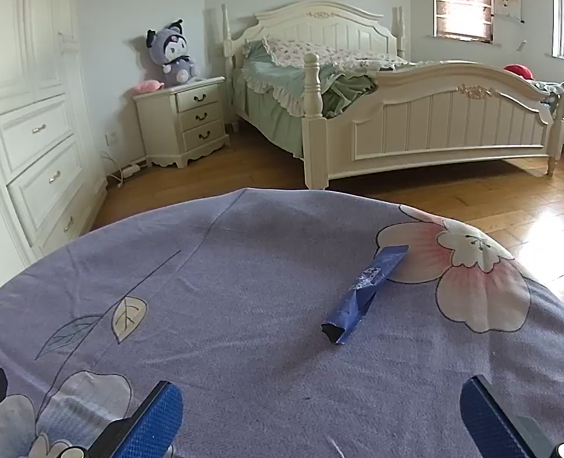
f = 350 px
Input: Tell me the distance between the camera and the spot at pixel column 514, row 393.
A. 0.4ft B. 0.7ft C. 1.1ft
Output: A
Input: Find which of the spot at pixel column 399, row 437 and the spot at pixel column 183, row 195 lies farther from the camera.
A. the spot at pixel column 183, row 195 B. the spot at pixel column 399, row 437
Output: A
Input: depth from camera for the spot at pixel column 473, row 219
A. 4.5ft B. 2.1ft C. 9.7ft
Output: A
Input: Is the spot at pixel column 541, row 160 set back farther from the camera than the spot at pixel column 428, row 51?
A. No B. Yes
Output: A
